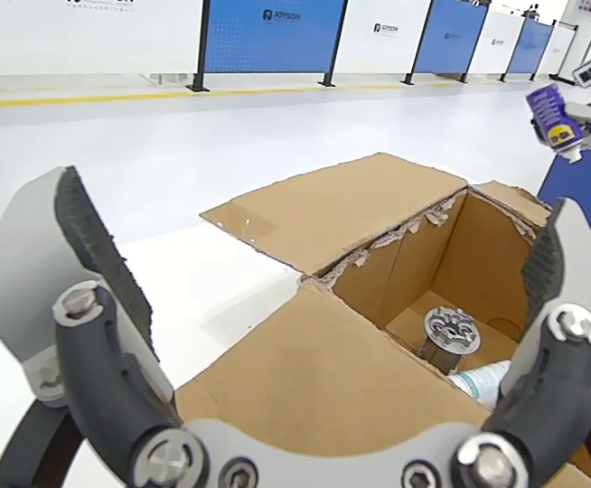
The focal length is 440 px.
1. Tell which is farther away: pixel (511, 104) or the cardboard box at (344, 362).
1: pixel (511, 104) 2: the cardboard box at (344, 362)
1: pixel (511, 104)
2. What's the camera-distance offset of pixel (565, 54) beyond pixel (44, 146)?
1: 4.95 m 2: 1.66 m 3: 2.39 m 4: 3.44 m
1: 4.95 m
3. Say the depth of pixel (379, 258).
1: 0.10 m 2: 0.40 m 3: 0.25 m 4: 0.16 m
2: 0.40 m
4. How much extra distance from the camera does pixel (348, 45) have compared with pixel (399, 369)?
1: 3.73 m 2: 1.72 m 3: 0.79 m 4: 8.10 m
1: 3.73 m
5. Tell me the distance between the camera and pixel (267, 216).
1: 0.77 m 2: 0.37 m
2: 0.37 m
6. Estimate the true distance between the cardboard box at (344, 362) and pixel (44, 146).
1: 2.28 m 2: 3.38 m
1: 2.28 m
